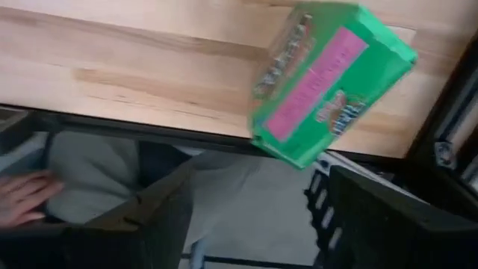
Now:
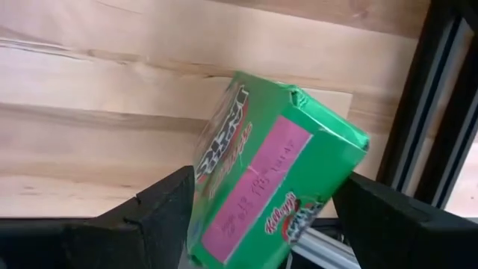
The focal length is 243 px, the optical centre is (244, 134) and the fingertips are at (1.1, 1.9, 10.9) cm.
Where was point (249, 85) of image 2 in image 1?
[312, 10]
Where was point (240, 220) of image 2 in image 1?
[297, 109]
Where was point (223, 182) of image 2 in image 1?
[286, 84]
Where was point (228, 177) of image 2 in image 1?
[291, 79]
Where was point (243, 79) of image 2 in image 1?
[305, 6]
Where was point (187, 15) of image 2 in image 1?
out of view
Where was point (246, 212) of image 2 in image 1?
[303, 104]
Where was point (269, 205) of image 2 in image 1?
[323, 99]
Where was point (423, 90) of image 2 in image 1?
out of view
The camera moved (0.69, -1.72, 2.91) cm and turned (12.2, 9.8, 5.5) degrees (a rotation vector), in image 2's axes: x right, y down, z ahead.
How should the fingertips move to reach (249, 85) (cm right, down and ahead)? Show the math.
Match in image 1: (312, 10)
Lens distortion: small, but the shift is too small to rely on once the turn is undone
Depth ≈ 13.1 cm
Right of the camera = (x − centre x) × depth ÷ focal length = (249 − 244) × 13.1 ÷ 243 = 0.3 cm
Down from the camera = (y − centre y) × depth ÷ focal length = (85 − 134) × 13.1 ÷ 243 = -2.6 cm
From the fingertips = (right, down, depth) − fingertips = (0.3, -2.6, 13.1) − (1.1, 1.9, 10.9) = (-0.8, -4.5, 2.2) cm
If I closed now, would that point be between the fingertips? no
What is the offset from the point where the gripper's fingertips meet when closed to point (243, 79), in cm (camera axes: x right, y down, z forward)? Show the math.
Match in image 1: (305, 6)
Lens distortion: small, but the shift is too small to rely on once the turn is undone
Depth ≈ 15.2 cm
Right of the camera = (x − centre x) × depth ÷ focal length = (243 − 244) × 15.2 ÷ 243 = -0.1 cm
Down from the camera = (y − centre y) × depth ÷ focal length = (79 − 134) × 15.2 ÷ 243 = -3.4 cm
From the fingertips = (right, down, depth) − fingertips = (-0.1, -3.4, 15.2) − (1.1, 1.9, 10.9) = (-1.2, -5.3, 4.3) cm
If I closed now, would that point be between the fingertips? no
